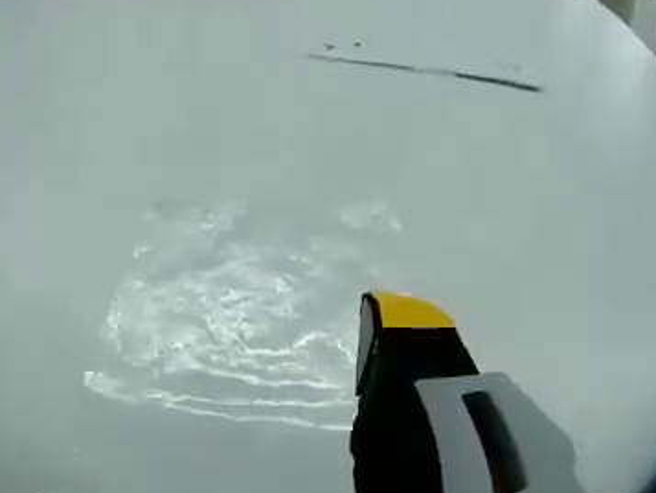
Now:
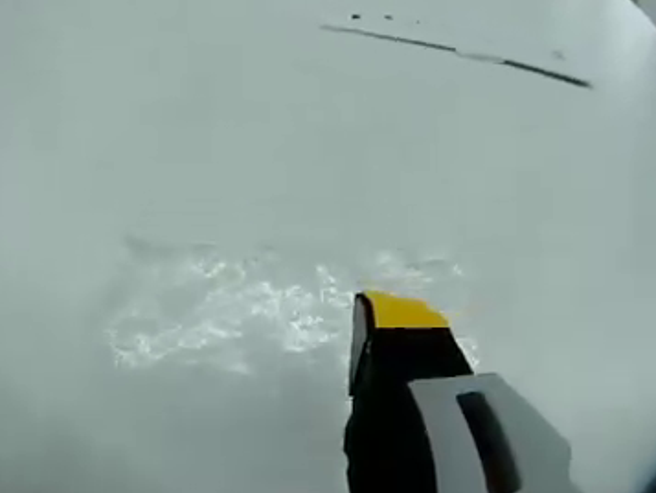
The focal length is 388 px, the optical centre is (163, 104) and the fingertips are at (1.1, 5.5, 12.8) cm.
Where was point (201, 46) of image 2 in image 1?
[204, 70]
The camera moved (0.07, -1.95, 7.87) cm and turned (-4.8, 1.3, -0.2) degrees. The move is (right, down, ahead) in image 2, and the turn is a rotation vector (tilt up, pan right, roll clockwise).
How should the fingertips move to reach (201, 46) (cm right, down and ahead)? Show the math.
Same point in image 1: (204, 70)
Lens distortion: small
With the camera's turn undone = (204, 70) rotated by (4.8, -1.3, 0.2) degrees = (196, 37)
Shift in y = 37 - 46 = -9 px, too small to triangulate
Depth ≈ 33.0 cm
Right of the camera = (x - centre x) × depth / focal length = (201 - 163) × 33.0 / 388 = 3.2 cm
Down from the camera = (y - centre y) × depth / focal length = (46 - 104) × 33.0 / 388 = -4.9 cm
From the fingertips = (right, down, depth) - fingertips = (3.2, -4.9, 33.0) - (1.1, 5.5, 12.8) = (2.1, -10.4, 20.2) cm
If I closed now, would that point be between the fingertips? no
